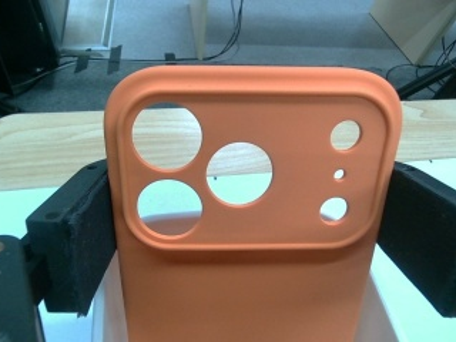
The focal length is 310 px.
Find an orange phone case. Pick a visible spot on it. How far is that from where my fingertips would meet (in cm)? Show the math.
Where the fingertips would meet: at (239, 176), depth ≈ 11.2 cm
Orange phone case: at (255, 278), depth ≈ 8.3 cm
Ahead = object depth − fingertip depth = 8.3 − 11.2 = -2.9 cm
Right of the fingertips ≈ 0.2 cm
Down from the fingertips ≈ 2.7 cm
Straight-line distance = √(ahead² + right² + down²) = √((-2.9)² + 0.2² + 2.7²) = 4.0 cm
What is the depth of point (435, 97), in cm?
135.4
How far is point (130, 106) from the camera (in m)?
0.068
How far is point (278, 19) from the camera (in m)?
1.820
